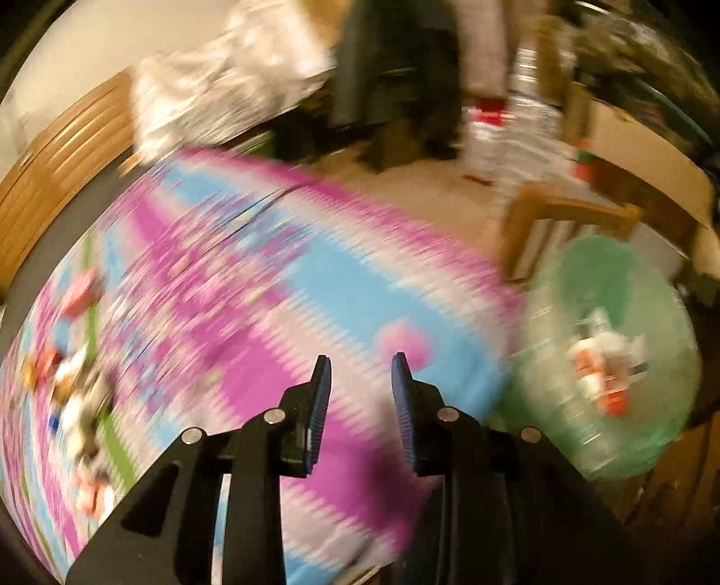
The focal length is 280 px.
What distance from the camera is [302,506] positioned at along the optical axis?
0.15 metres

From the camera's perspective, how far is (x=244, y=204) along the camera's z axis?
36.0 centimetres

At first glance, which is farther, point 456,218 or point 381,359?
point 456,218

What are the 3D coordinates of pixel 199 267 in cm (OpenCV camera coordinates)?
(-20.2, -3.7, 29.9)

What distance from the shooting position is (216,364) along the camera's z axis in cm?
22.3

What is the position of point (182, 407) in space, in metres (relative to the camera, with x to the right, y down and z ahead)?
(-0.166, 0.101, 0.200)

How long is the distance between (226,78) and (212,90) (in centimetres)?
11.2

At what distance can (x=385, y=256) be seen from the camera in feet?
0.87

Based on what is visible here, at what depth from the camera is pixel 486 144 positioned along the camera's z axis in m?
1.03

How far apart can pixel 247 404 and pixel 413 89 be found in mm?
1188

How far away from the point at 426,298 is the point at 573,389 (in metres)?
0.15

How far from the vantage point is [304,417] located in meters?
0.08

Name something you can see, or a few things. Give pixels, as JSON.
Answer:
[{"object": "green trash bag", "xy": [630, 279]}]

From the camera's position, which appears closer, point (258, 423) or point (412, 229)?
point (258, 423)

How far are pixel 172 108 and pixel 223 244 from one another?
3.506ft

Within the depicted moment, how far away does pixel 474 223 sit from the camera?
106.8 centimetres

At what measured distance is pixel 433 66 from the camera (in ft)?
2.54

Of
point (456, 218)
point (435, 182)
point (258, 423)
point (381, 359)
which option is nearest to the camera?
point (258, 423)
